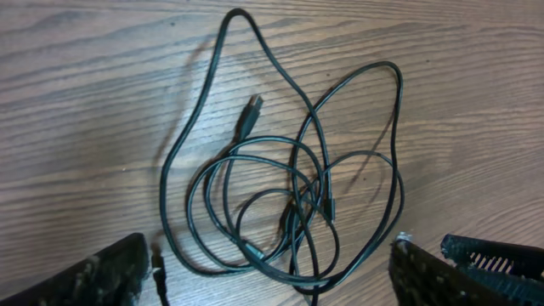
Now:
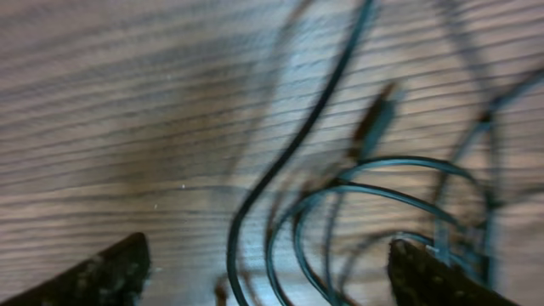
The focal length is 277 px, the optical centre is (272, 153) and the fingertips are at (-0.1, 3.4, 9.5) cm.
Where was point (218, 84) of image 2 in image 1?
[145, 100]
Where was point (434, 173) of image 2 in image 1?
[289, 149]
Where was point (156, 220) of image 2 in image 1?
[104, 196]
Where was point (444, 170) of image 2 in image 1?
[294, 147]
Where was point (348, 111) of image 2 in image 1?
[230, 114]
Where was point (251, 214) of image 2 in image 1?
[173, 185]
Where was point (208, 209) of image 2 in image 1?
[143, 184]
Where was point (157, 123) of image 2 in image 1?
[103, 127]
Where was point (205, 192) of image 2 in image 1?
[140, 172]
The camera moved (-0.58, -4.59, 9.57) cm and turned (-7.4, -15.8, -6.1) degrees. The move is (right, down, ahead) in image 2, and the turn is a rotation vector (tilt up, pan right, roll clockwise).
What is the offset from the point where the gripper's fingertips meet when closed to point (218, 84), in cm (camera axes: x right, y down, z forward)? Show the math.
In image 1: (145, 100)
Lens distortion: small
Corrected for the turn = (145, 100) rotated by (7.4, 15.8, 6.1) degrees = (234, 59)
Shift in y = 59 - 84 = -25 px
Pixels from centre = 59 - 153 = -94 px
Depth = (focal length * move down - pixels from centre * move ahead) / shift = (277 * (-4.59) - (-94) * 9.57) / (-25) = (-1271.43 - (-899.58)) / (-25) = -371.85 / (-25) = 14.9 cm
Right of the camera = (x - centre x) * depth / focal length = (218 - 272) * 14.9 / 277 = -2.9 cm
Down from the camera = (y - centre y) * depth / focal length = (84 - 153) * 14.9 / 277 = -3.7 cm
From the fingertips = (right, down, depth) - fingertips = (-2.9, -3.7, 14.9) - (-0.1, 3.4, 9.5) = (-2.8, -7.1, 5.4) cm
Between the fingers? no
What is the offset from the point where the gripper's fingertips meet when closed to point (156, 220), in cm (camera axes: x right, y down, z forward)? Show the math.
In image 1: (104, 196)
Lens distortion: small
Corrected for the turn = (104, 196) rotated by (7.4, 15.8, 6.1) degrees = (195, 145)
Shift in y = 145 - 220 = -75 px
Pixels from centre = 145 - 153 = -8 px
Depth = (focal length * move down - pixels from centre * move ahead) / shift = (277 * (-4.59) - (-8) * 9.57) / (-75) = (-1271.43 - (-76.56)) / (-75) = -1194.87 / (-75) = 15.9 cm
Right of the camera = (x - centre x) * depth / focal length = (156 - 272) * 15.9 / 277 = -6.7 cm
Down from the camera = (y - centre y) * depth / focal length = (220 - 153) * 15.9 / 277 = 3.8 cm
From the fingertips = (right, down, depth) - fingertips = (-6.7, 3.8, 15.9) - (-0.1, 3.4, 9.5) = (-6.6, 0.4, 6.4) cm
Between the fingers? no
